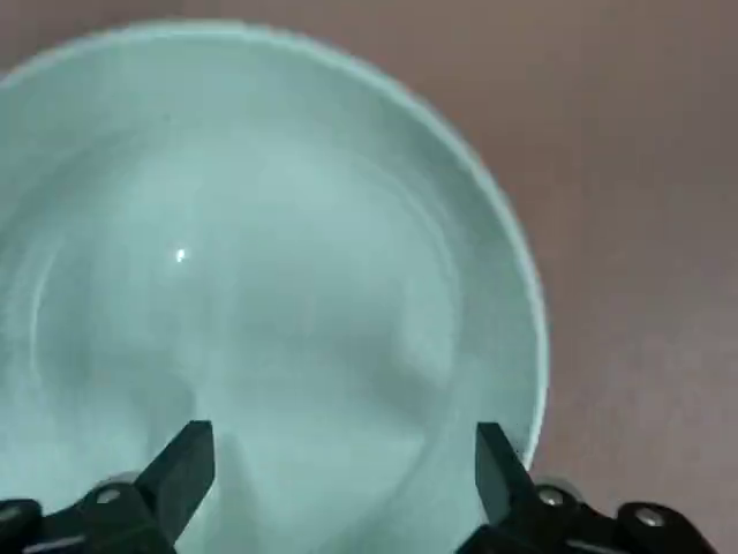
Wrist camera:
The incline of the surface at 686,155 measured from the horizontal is 0 deg.
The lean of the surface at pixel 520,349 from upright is 37 deg.
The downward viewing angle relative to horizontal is 81 deg.
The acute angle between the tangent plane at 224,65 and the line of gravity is 30 deg.
